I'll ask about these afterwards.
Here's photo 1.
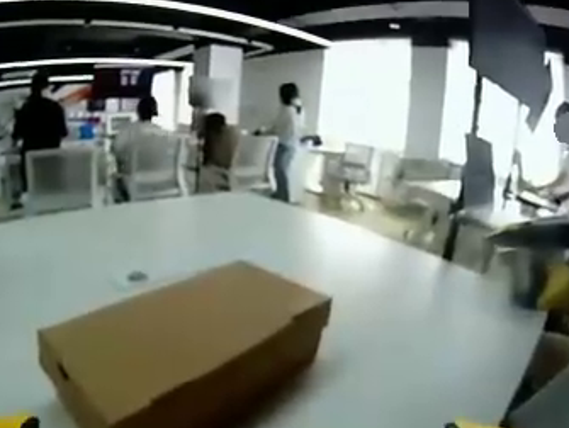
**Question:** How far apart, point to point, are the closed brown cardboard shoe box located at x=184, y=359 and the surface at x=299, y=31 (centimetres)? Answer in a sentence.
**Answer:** distance from the closed brown cardboard shoe box located at x=184, y=359 to the surface at x=299, y=31 is roughly 549 centimetres

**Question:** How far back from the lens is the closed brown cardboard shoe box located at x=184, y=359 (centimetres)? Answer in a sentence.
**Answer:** The distance from the camera to the closed brown cardboard shoe box located at x=184, y=359 is 28 centimetres.

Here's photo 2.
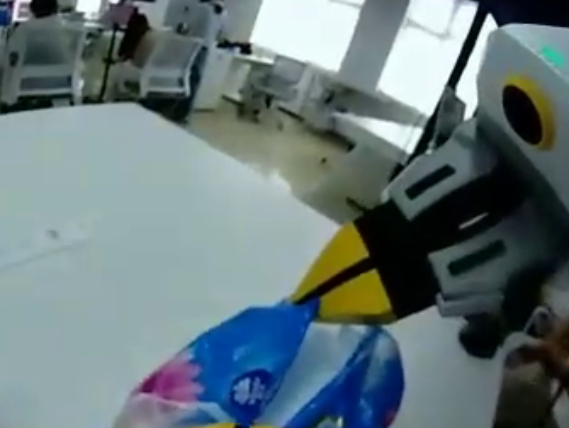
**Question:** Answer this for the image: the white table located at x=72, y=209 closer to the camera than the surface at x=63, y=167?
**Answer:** Yes

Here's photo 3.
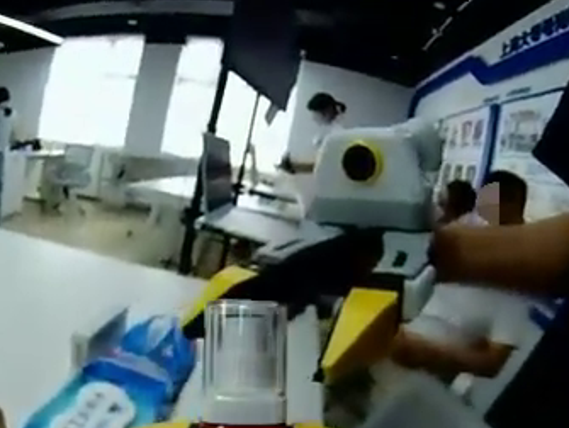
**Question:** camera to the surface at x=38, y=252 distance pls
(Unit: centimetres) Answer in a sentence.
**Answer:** Looking through the camera, the surface at x=38, y=252 is about 75 centimetres away.

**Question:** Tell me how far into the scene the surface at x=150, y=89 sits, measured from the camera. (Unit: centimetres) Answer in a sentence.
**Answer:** The z-distance from the camera to the surface at x=150, y=89 is 437 centimetres.

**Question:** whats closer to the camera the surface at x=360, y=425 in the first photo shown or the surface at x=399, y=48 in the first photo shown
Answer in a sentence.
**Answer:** Checking the surface at x=360, y=425 in the first photo shown against the surface at x=399, y=48 in the first photo shown, the one with less depth is the surface at x=360, y=425 in the first photo shown.

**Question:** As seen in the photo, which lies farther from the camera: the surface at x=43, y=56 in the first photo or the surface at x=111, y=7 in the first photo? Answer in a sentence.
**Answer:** Of the surface at x=43, y=56 in the first photo and the surface at x=111, y=7 in the first photo, the one sitting further away is the surface at x=43, y=56 in the first photo.

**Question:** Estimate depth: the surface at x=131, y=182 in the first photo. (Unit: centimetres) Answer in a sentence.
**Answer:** The surface at x=131, y=182 in the first photo appears at a camera distance of 253 centimetres.

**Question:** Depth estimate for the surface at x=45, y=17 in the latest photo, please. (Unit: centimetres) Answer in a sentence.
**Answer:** The distance between the lens and the surface at x=45, y=17 in the latest photo is 346 centimetres.

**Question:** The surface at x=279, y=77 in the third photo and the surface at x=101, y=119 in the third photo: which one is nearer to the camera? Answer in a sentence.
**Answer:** Looking at the surface at x=279, y=77 in the third photo and the surface at x=101, y=119 in the third photo, what sits nearer the lens is the surface at x=279, y=77 in the third photo.

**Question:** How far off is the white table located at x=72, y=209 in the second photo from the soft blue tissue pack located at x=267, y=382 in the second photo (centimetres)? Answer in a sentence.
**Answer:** The soft blue tissue pack located at x=267, y=382 in the second photo and the white table located at x=72, y=209 in the second photo are 47 centimetres apart.

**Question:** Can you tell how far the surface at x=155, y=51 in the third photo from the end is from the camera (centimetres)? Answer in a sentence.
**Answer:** The distance from the camera to the surface at x=155, y=51 in the third photo from the end is 622 centimetres.

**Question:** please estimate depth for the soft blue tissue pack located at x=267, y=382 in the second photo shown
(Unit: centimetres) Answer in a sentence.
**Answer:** The distance from the camera to the soft blue tissue pack located at x=267, y=382 in the second photo shown is 13 centimetres.

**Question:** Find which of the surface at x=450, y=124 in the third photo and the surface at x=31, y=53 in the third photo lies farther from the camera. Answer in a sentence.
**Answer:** Of the surface at x=450, y=124 in the third photo and the surface at x=31, y=53 in the third photo, the one sitting further away is the surface at x=31, y=53 in the third photo.

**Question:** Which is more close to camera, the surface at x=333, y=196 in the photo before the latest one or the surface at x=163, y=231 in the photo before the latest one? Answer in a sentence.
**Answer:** Out of the surface at x=333, y=196 in the photo before the latest one and the surface at x=163, y=231 in the photo before the latest one, closest to the camera is the surface at x=163, y=231 in the photo before the latest one.

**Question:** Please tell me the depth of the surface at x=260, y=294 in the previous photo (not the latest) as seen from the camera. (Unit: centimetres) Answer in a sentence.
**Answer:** The estimated depth of the surface at x=260, y=294 in the previous photo (not the latest) from the camera is 46 centimetres.

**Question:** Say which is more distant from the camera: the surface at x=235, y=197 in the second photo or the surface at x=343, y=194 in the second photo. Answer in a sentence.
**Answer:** In terms of distance to the camera, between the surface at x=235, y=197 in the second photo and the surface at x=343, y=194 in the second photo the larger belongs to the surface at x=343, y=194 in the second photo.

